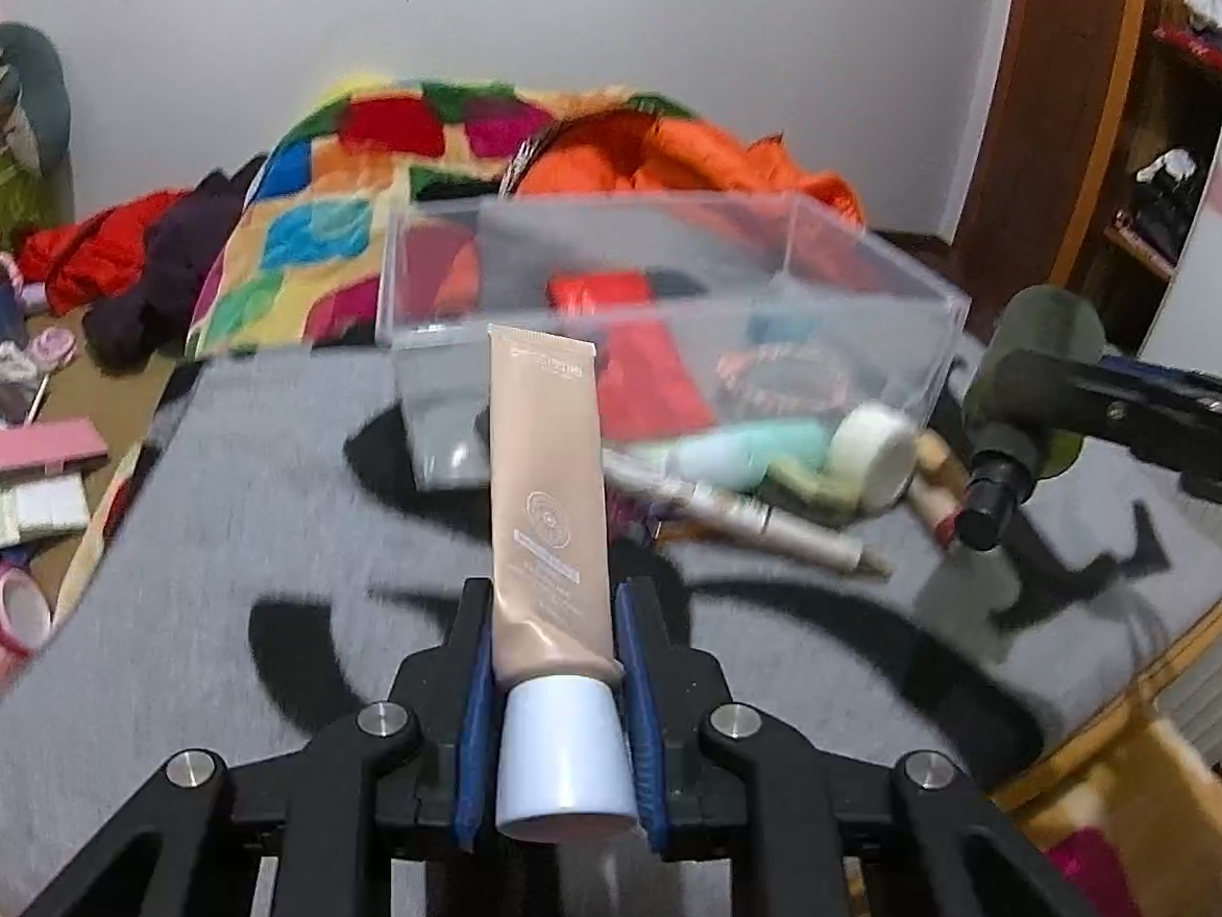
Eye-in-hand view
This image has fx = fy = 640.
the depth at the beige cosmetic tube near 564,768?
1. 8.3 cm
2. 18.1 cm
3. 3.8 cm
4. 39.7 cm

1.

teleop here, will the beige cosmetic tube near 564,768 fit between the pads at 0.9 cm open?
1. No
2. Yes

1.

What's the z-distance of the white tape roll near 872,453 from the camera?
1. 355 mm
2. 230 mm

2.

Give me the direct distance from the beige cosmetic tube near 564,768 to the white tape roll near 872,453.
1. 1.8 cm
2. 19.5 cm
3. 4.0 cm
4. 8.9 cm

2.

